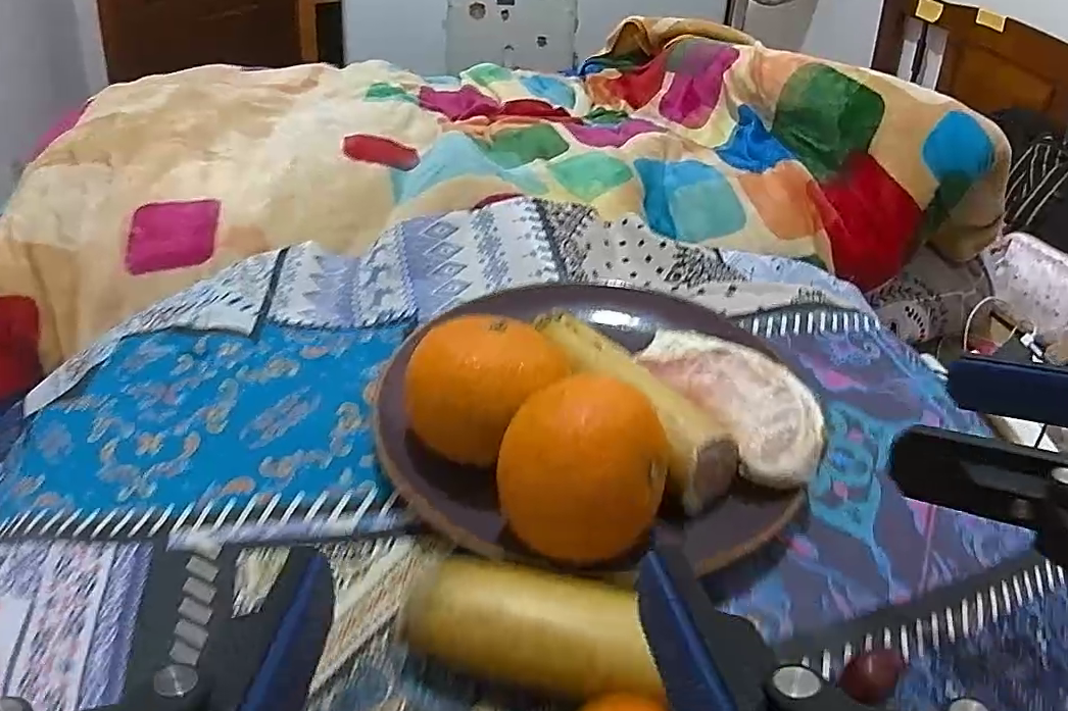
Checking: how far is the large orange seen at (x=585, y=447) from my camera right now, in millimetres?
That's 186 millimetres.
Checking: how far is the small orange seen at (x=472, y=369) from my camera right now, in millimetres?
That's 224 millimetres.
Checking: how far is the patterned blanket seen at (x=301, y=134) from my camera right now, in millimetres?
That's 645 millimetres.
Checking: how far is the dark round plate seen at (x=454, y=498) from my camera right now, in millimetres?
That's 238 millimetres.
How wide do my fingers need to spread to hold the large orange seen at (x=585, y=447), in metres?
The large orange seen at (x=585, y=447): about 0.055 metres.
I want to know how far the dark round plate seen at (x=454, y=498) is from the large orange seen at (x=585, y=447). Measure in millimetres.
Roughly 71 millimetres.
